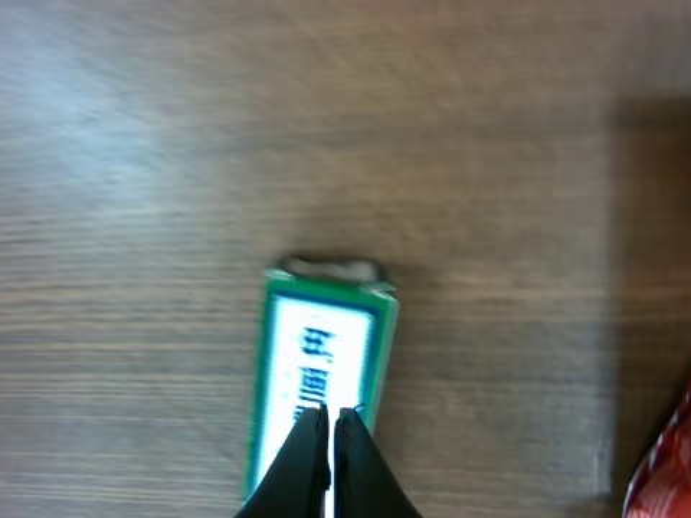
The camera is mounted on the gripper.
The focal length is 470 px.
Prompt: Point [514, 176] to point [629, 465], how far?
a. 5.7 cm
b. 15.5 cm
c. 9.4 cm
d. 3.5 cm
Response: c

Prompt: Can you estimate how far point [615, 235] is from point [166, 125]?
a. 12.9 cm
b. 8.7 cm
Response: a

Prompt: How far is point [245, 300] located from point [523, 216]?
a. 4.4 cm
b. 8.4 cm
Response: b

